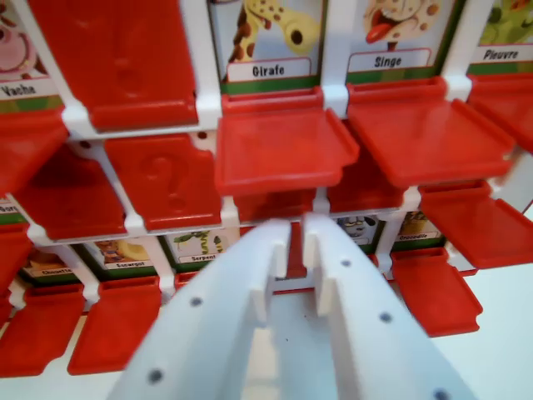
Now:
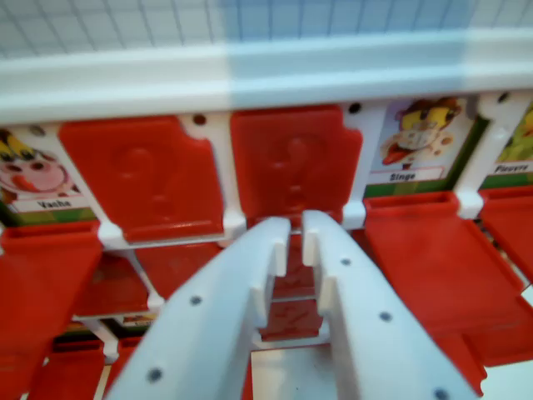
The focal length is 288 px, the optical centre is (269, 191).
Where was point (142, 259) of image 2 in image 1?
[115, 158]
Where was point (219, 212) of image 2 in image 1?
[191, 88]
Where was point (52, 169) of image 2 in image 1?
[13, 39]
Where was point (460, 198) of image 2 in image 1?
[447, 81]
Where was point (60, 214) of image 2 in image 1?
[25, 104]
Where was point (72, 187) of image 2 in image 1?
[36, 64]
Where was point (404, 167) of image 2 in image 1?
[389, 48]
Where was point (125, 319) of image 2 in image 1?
[105, 259]
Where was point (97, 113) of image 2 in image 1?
out of view
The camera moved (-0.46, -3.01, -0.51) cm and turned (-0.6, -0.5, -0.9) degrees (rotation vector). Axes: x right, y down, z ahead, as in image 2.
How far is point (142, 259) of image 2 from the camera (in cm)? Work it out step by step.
In image 1: (115, 158)
Lens distortion: small
With the camera's turn undone = (115, 158) rotated by (0.6, 0.5, 0.9) degrees = (119, 153)
Shift in y = 153 - 259 = -106 px
Pixels from centre = 153 - 191 = -38 px
Depth = (focal length * move down - pixels from centre * move ahead) / shift = (288 * (-3.01) - (-38) * (-0.51)) / (-106) = (-866.88 - 19.38) / (-106) = -886.26 / (-106) = 8.4 cm
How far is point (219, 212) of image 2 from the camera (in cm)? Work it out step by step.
In image 1: (191, 88)
Lens distortion: small
With the camera's turn undone = (191, 88) rotated by (0.6, 0.5, 0.9) degrees = (195, 84)
Shift in y = 84 - 212 = -128 px
Pixels from centre = 84 - 191 = -107 px
Depth = (focal length * move down - pixels from centre * move ahead) / shift = (288 * (-3.01) - (-107) * (-0.51)) / (-128) = (-866.88 - 54.57) / (-128) = -921.45 / (-128) = 7.2 cm
